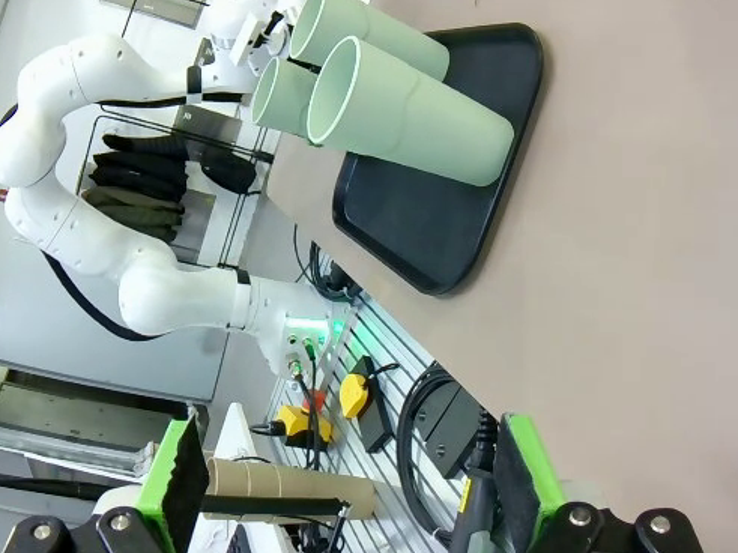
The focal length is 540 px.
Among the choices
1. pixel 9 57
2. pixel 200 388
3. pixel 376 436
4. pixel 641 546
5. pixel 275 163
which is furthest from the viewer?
pixel 200 388

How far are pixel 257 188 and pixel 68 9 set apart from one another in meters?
2.19

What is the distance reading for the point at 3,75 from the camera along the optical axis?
11.175 ft

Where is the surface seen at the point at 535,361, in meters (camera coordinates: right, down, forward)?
(0.121, 0.061, 0.379)

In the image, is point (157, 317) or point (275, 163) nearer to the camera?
point (157, 317)

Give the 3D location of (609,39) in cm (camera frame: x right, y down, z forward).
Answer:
(18.7, -18.1, 36.5)

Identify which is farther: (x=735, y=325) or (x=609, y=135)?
(x=609, y=135)

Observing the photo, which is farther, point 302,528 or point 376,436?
point 302,528

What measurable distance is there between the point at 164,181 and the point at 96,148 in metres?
0.64

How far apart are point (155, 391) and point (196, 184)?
6.159ft

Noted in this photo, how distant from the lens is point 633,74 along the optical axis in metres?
0.34

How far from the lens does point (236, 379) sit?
13.557 ft

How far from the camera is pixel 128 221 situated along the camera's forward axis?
3.82 m

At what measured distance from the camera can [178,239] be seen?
14.247ft

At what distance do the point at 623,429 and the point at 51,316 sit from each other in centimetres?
463.6

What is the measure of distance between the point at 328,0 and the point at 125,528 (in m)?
0.50

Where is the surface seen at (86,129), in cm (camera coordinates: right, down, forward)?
(-215.7, -113.7, 369.7)

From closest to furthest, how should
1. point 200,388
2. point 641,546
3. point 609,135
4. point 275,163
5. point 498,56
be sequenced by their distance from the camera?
point 641,546, point 609,135, point 498,56, point 275,163, point 200,388

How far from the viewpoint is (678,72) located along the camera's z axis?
306 millimetres

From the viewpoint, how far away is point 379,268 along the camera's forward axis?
0.61 meters

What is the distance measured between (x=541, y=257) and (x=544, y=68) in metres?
0.17

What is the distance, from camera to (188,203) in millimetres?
4285

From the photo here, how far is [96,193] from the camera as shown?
370.8 cm
